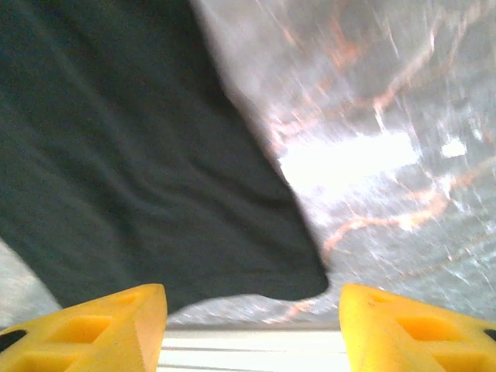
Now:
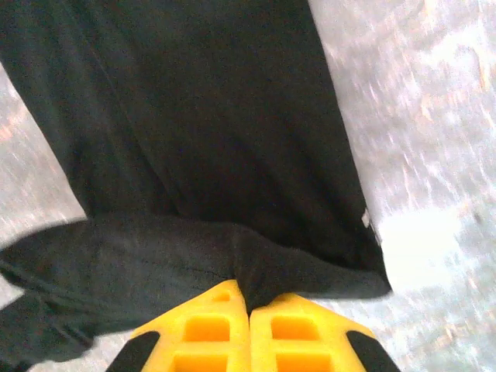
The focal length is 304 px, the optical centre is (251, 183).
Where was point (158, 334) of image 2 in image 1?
on the gripper
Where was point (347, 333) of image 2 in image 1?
on the gripper
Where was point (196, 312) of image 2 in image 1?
on the gripper
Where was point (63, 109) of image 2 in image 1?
out of view
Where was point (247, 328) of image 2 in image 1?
on the gripper
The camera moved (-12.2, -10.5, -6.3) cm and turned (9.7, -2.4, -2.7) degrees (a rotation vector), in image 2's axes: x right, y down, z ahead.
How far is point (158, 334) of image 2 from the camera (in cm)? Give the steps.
Match in image 1: it moves with the camera, so can't triangulate
Depth by eye ≈ 6.2 cm
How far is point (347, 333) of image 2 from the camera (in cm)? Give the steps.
Match in image 1: it moves with the camera, so can't triangulate
Depth by eye ≈ 6.2 cm
